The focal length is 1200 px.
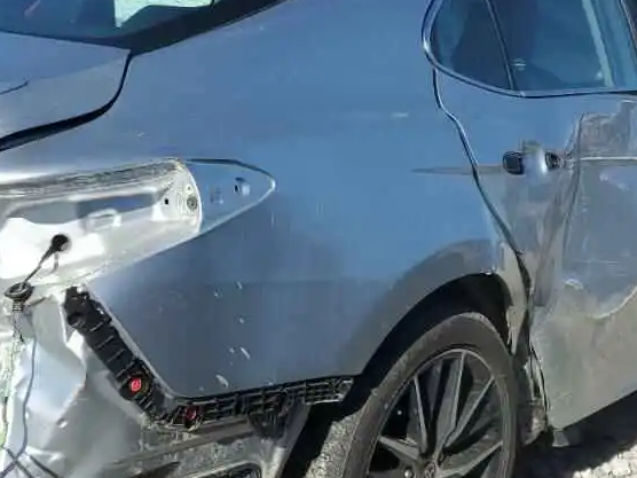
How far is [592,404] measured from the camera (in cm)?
349

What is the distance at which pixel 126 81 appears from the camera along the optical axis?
7.24 ft

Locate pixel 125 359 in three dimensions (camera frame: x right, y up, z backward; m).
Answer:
(-0.33, -0.21, -2.04)

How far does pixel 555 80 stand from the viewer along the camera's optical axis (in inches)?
127

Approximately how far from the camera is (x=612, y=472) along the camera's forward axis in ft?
13.4

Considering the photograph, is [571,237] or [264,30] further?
[571,237]

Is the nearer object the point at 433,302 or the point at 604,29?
the point at 433,302

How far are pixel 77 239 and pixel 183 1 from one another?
0.79 meters

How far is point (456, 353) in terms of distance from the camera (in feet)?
9.36

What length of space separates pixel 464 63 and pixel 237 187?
97 cm

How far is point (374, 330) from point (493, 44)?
970 mm

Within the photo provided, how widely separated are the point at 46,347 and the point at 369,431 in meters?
0.82

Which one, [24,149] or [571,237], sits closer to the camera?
[24,149]

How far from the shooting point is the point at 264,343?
2.23 m

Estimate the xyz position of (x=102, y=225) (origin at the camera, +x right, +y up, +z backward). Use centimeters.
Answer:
(-37, 2, -206)

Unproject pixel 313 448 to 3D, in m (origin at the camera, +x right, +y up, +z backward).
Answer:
(-0.01, -0.44, -2.53)

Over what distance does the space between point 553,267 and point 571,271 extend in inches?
3.5

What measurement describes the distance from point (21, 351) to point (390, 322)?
798 millimetres

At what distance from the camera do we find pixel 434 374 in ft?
9.25

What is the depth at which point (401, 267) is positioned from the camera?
2.51 m

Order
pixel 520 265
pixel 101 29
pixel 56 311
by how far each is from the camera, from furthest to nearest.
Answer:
pixel 520 265
pixel 101 29
pixel 56 311

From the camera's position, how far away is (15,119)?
2038mm

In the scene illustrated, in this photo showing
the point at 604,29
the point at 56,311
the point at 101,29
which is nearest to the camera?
the point at 56,311
